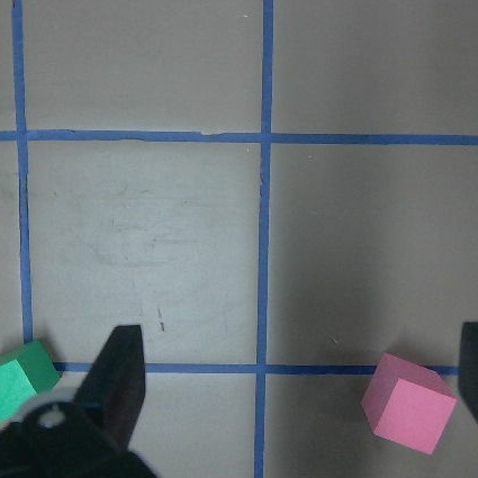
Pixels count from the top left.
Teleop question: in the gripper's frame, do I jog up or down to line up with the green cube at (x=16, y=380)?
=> In the gripper's own frame, the vertical direction toward the green cube at (x=16, y=380) is down.
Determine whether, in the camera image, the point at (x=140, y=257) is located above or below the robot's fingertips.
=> The point at (x=140, y=257) appears above the robot's fingertips in the camera image.
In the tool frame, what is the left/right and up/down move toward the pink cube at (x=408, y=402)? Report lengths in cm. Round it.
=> It needs 11 centimetres to the right and 20 centimetres down.
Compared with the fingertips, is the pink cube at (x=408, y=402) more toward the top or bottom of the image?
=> The pink cube at (x=408, y=402) is nearer the bottom of the image than the fingertips.
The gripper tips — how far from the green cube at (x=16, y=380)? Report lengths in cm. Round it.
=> Roughly 42 centimetres.
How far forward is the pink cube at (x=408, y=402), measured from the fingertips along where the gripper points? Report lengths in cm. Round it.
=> Around 29 centimetres to go.
